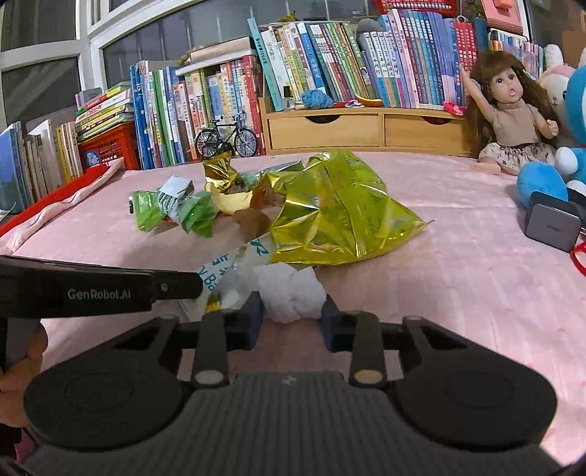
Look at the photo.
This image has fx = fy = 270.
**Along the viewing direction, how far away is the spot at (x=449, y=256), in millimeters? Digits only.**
203

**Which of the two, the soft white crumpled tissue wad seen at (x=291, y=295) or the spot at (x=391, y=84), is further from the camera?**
spot at (x=391, y=84)

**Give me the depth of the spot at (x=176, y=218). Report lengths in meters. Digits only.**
0.266

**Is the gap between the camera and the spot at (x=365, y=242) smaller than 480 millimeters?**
Yes

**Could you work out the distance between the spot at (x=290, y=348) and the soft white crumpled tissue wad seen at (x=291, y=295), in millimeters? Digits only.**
40

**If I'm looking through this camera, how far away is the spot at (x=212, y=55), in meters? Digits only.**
0.541

